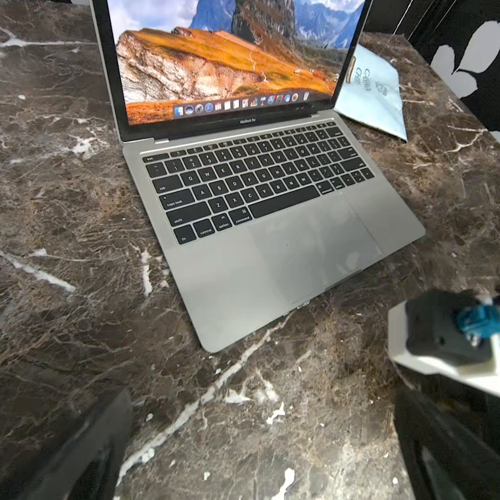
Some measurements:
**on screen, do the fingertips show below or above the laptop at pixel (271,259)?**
Below.

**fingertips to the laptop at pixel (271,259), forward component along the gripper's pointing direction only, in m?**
0.181 metres.

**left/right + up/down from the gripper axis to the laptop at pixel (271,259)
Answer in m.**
0.010 metres to the right and 0.052 metres down.

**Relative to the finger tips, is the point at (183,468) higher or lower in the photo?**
Lower.

